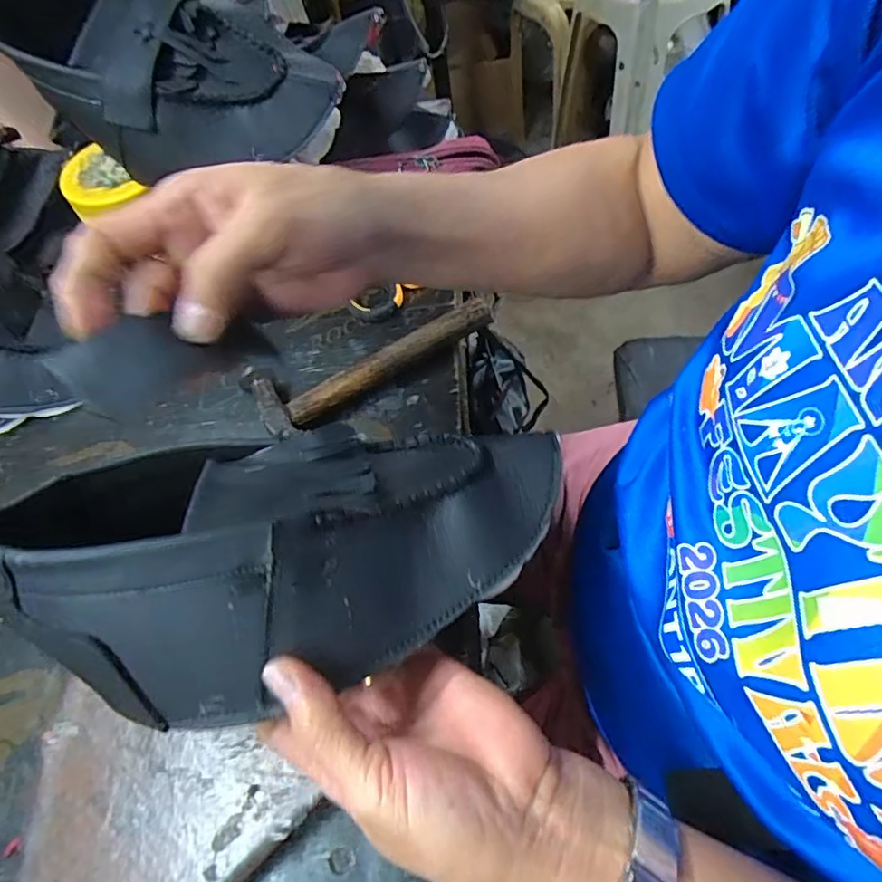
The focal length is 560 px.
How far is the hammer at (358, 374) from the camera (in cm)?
42.0
